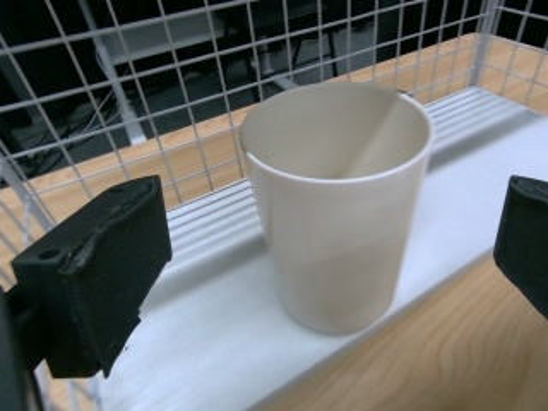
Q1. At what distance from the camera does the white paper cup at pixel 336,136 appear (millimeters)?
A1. 181 mm

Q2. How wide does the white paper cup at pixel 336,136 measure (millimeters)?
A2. 63 mm

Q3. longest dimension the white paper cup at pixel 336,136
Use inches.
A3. 4.5 in

